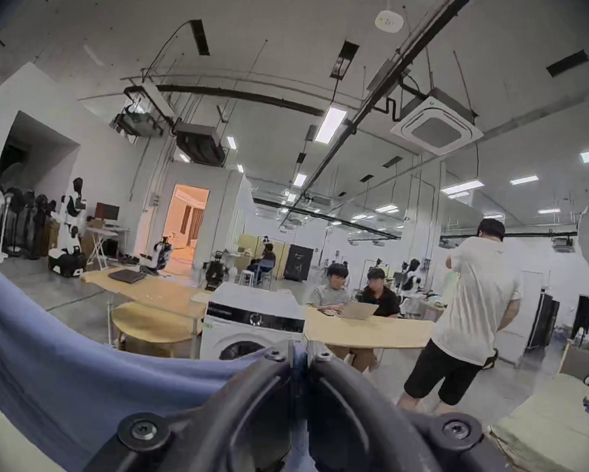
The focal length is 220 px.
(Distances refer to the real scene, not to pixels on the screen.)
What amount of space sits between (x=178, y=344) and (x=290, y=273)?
6707mm

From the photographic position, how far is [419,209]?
5917mm

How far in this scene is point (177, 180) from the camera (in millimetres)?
5655

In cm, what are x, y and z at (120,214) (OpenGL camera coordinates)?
(-470.9, 66.5, -465.4)

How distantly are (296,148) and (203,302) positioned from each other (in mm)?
7722

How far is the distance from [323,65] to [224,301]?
4.659 metres

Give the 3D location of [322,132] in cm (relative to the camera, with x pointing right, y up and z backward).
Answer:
(49.8, 190.6, -367.4)

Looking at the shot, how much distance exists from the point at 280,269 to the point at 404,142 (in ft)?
19.940

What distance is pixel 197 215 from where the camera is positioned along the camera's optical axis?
20.058ft

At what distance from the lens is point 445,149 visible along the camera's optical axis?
2.685 m

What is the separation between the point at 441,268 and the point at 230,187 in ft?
21.139

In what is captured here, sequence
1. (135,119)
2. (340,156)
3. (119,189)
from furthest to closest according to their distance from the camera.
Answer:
(340,156)
(119,189)
(135,119)

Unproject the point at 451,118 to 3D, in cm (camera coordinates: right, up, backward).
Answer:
(197.8, 152.9, -202.1)

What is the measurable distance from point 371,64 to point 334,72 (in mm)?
797

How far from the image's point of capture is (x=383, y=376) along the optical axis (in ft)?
6.854

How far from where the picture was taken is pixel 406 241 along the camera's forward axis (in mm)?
6129

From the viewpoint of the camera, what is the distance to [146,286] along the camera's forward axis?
4.235 ft

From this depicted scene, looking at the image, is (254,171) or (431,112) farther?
(254,171)

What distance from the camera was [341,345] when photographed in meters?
1.152

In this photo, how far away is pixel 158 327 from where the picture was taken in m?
1.316

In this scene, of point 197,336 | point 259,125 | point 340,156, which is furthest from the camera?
point 340,156

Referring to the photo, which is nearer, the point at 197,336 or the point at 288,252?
the point at 197,336

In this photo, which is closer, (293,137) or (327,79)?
(327,79)
